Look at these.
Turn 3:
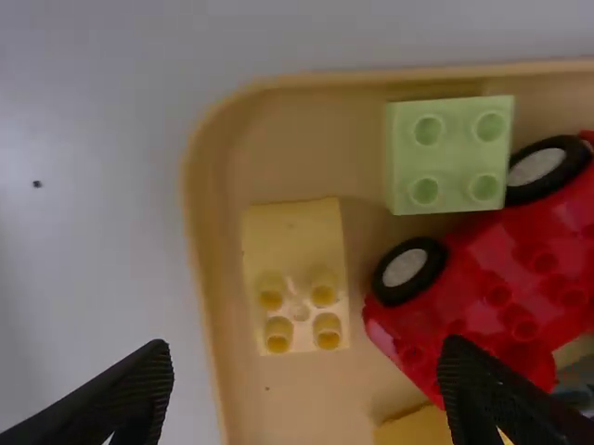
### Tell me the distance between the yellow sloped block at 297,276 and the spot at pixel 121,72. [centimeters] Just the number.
8.7

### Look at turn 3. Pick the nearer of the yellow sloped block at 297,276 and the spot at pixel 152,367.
spot at pixel 152,367

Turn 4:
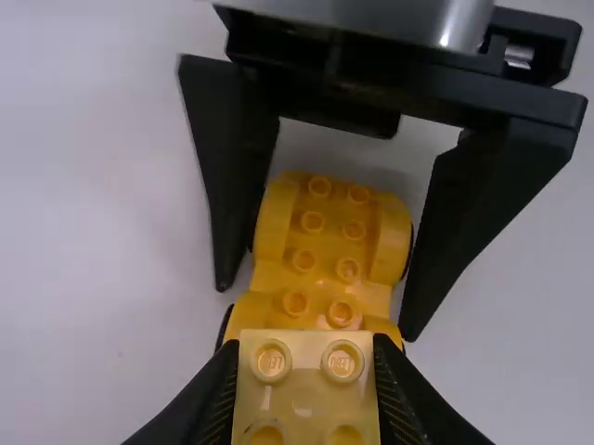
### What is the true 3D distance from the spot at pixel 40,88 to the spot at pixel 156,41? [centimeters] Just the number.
6.6

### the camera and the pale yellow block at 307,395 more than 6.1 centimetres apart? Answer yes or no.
Yes

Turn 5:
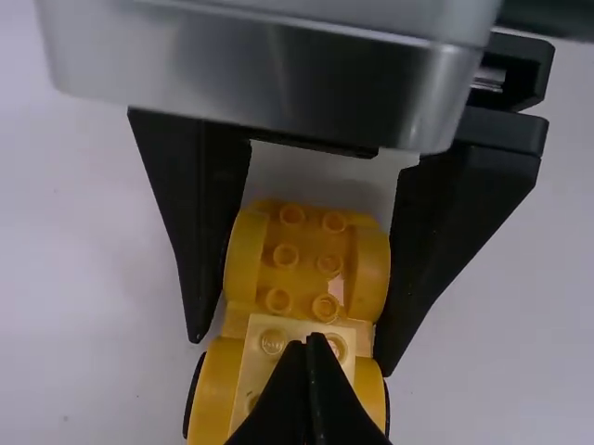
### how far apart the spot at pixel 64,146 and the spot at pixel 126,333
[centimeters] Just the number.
9.2

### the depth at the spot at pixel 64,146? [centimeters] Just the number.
16.4

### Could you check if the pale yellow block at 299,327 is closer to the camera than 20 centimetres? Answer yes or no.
Yes

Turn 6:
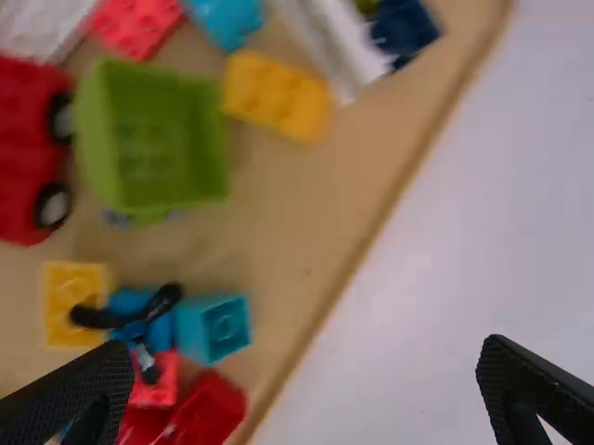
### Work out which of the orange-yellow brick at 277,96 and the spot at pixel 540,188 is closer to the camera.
orange-yellow brick at 277,96

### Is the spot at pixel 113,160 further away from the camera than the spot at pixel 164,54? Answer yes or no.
No

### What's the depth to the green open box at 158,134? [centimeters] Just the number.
17.3

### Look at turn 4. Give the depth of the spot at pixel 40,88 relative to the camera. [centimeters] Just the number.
18.6

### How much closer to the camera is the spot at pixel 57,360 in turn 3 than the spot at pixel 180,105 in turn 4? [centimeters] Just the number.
3.7

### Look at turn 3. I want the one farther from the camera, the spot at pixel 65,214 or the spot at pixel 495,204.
spot at pixel 65,214

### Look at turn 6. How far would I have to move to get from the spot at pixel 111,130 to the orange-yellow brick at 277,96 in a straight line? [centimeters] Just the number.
8.3

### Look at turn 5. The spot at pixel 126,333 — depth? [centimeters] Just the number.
13.5

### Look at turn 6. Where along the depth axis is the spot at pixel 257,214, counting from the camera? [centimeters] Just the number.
21.7

